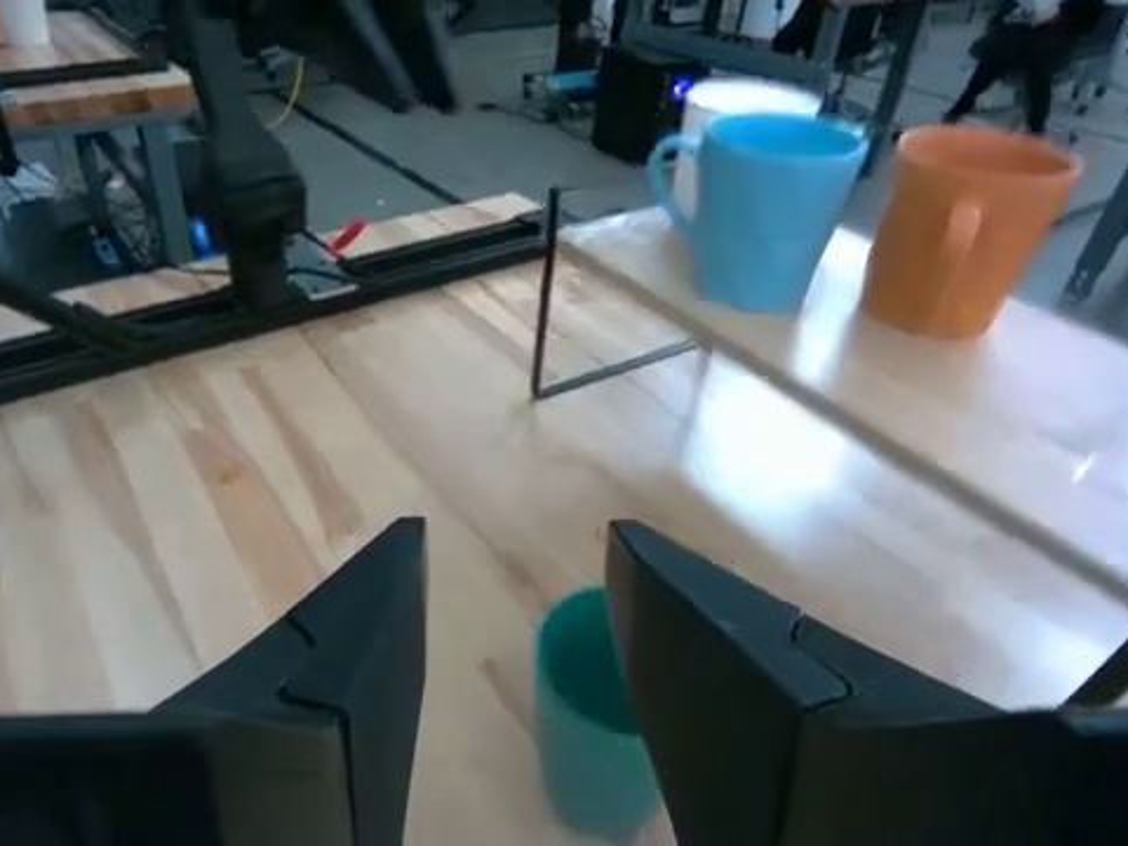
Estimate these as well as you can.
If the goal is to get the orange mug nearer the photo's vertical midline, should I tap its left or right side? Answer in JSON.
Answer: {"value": "right"}
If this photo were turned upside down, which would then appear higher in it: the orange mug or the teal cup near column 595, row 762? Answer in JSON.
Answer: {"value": "the teal cup"}
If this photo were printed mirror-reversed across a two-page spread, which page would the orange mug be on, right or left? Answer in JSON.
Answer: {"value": "left"}
